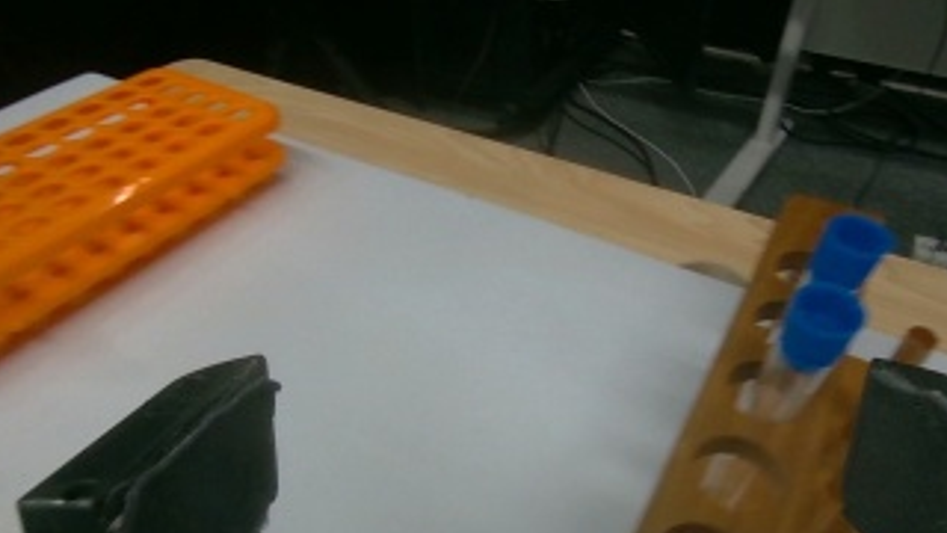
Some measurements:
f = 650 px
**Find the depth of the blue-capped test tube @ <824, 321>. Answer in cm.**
14.7

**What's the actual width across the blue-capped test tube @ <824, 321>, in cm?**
1.3

